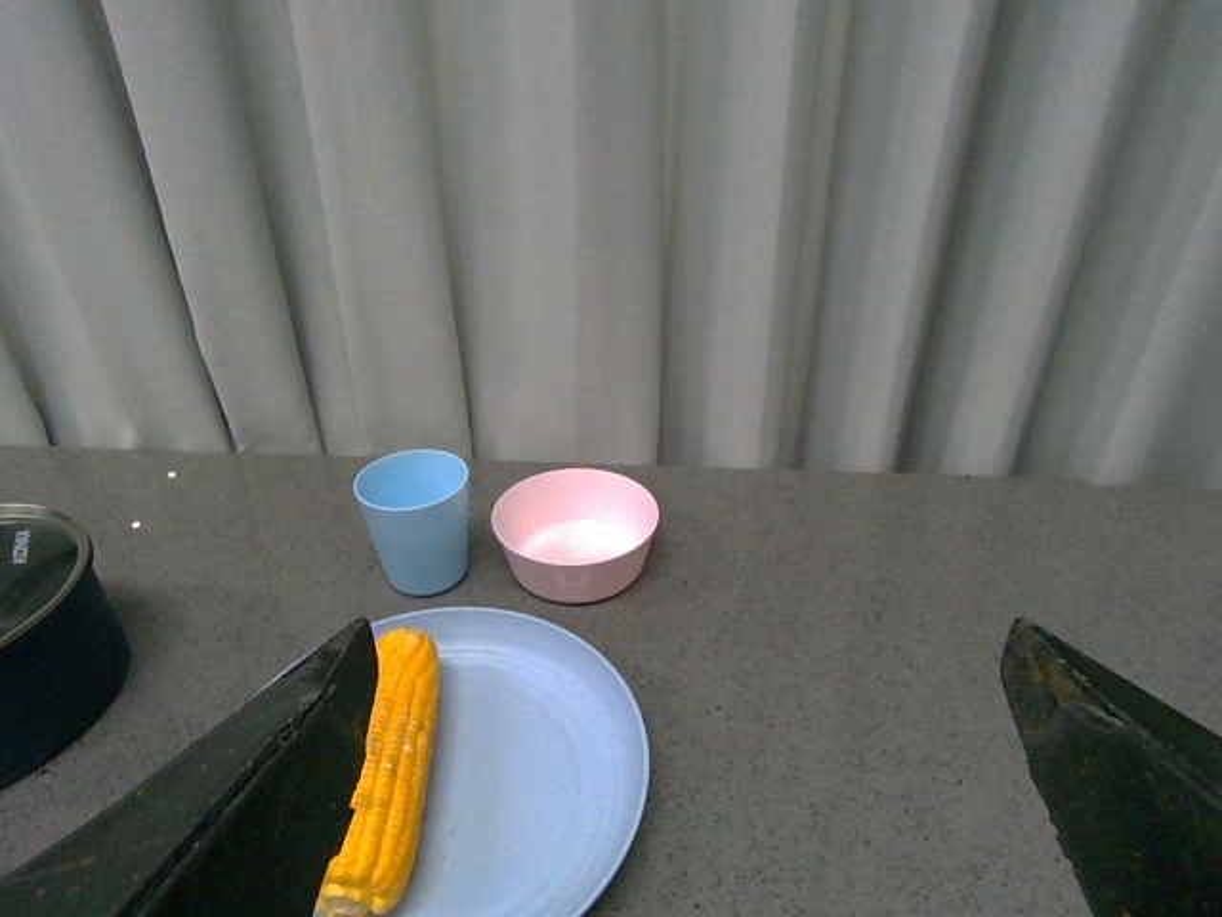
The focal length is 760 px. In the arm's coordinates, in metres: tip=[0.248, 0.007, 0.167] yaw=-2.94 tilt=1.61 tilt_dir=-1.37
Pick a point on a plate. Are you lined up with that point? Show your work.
Plate: at (541, 753)
Spot straight below the gripper: below the picture
Offset right in the picture ≈ -0.056 m
Offset up in the picture ≈ 0.218 m
Picture right, in the arm's axes = (cos(yaw), sin(yaw)) = (cos(-2.94), sin(-2.94)) = (-0.980, -0.200)
Picture up, in the arm's axes = (-sin(yaw), cos(yaw)) = (0.200, -0.980)
Move = offset right · picture right + offset up · picture up = -0.056 · (-0.980, -0.200) + 0.218 · (0.200, -0.980) = (0.098, -0.202) m
New position = tip + move = (0.248, 0.007) + (0.098, -0.202) = (0.346, -0.195) m
Distance to move = √(0.098² + (-0.202)²) = 0.225 m
Lined up (within 0.02 m)? 0.225 ≥ 0.02, so no
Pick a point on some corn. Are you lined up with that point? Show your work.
Corn: at (371, 868)
Spot straight below the gripper: below the picture
Offset right in the picture ≈ -0.117 m
Offset up in the picture ≈ 0.126 m
Picture right, in the arm's axes = (cos(yaw), sin(yaw)) = (cos(-2.94), sin(-2.94)) = (-0.980, -0.200)
Picture up, in the arm's axes = (-sin(yaw), cos(yaw)) = (0.200, -0.980)
Move = offset right · picture right + offset up · picture up = -0.117 · (-0.980, -0.200) + 0.126 · (0.200, -0.980) = (0.140, -0.100) m
New position = tip + move = (0.248, 0.007) + (0.140, -0.100) = (0.388, -0.093) m
Distance to move = √(0.140² + (-0.100)²) = 0.172 m
Lined up (within 0.02 m)? 0.172 ≥ 0.02, so no
